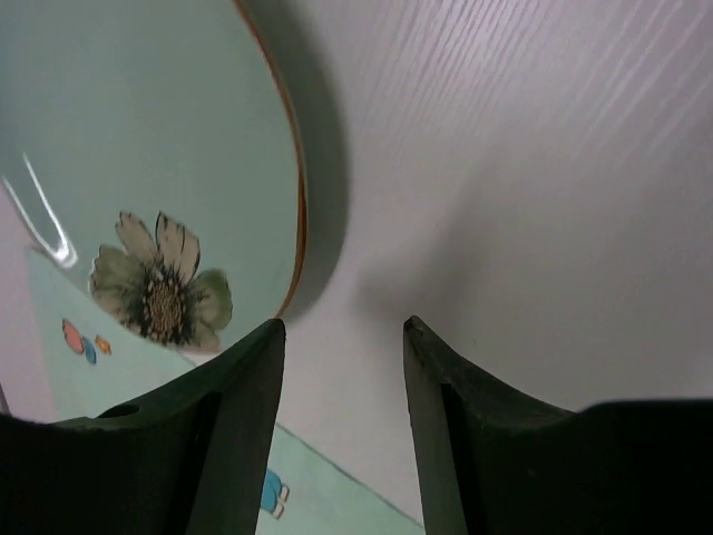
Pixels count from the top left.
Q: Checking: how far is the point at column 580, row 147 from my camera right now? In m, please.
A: 0.121 m
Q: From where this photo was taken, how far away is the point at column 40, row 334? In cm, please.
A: 35.3 cm
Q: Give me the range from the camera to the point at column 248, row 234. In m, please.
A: 0.193 m
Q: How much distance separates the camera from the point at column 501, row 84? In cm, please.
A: 12.3 cm
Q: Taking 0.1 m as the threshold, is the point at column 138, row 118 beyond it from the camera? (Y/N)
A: Y
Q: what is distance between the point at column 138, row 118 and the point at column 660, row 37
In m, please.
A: 0.191 m
